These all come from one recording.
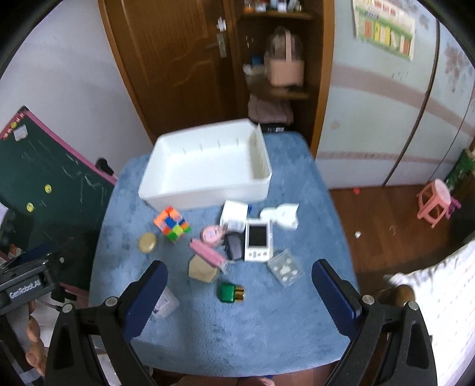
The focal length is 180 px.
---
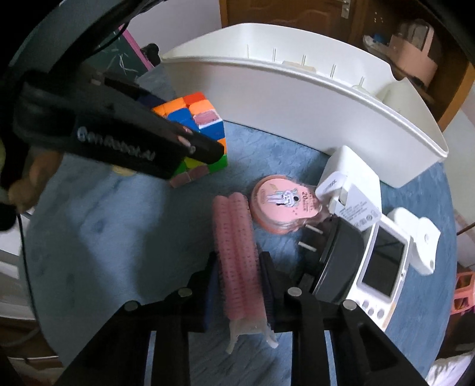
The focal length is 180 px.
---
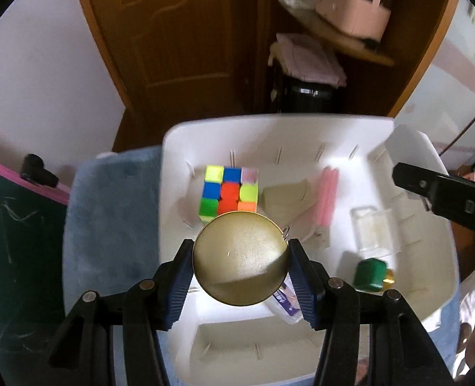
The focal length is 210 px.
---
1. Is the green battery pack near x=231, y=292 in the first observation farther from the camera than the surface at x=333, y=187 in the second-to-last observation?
Yes.
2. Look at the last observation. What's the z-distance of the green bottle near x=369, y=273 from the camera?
17.1 centimeters.
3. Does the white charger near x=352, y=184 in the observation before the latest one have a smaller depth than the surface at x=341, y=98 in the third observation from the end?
Yes.
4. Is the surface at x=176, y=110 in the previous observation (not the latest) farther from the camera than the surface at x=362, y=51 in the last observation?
No.
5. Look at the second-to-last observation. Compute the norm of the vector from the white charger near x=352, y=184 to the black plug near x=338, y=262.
5.0 centimeters.
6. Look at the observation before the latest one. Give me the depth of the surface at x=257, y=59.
26.0 centimeters.
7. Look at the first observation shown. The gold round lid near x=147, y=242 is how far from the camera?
38.1 centimeters.
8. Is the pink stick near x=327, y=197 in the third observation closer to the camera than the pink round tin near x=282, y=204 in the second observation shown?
No.
